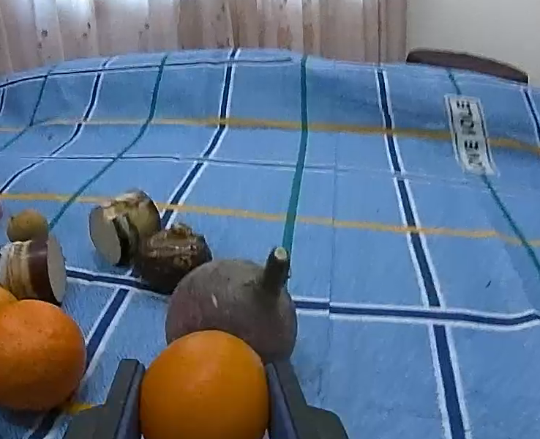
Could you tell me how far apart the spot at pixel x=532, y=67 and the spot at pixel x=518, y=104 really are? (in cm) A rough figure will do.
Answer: Roughly 213 centimeters in a straight line.
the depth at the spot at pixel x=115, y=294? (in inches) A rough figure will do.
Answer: 8 inches.
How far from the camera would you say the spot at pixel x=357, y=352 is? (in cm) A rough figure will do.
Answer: Its depth is about 18 centimeters.
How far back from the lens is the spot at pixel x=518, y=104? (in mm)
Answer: Close to 388 millimeters.
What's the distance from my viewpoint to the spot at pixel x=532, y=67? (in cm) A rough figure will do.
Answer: Maybe 201 centimeters.
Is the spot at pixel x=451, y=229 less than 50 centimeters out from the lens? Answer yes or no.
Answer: yes
